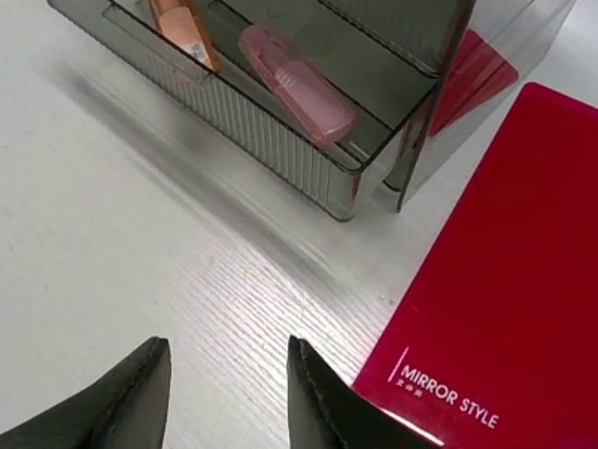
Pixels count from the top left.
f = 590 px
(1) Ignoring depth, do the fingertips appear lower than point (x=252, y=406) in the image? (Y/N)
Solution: N.
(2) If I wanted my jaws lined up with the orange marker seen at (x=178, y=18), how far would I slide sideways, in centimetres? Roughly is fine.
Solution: 4 cm left, roughly.
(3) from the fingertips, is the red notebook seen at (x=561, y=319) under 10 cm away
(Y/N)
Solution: N
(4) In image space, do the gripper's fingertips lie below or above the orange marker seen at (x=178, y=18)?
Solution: The gripper's fingertips appear below the orange marker seen at (x=178, y=18) in the image.
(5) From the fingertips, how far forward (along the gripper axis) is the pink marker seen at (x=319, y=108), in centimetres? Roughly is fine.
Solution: Roughly 18 cm ahead of the tips.
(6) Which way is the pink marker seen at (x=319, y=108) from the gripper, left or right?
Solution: The answer is right.
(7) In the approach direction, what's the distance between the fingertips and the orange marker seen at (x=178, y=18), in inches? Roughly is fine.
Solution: Around 9 in to go.
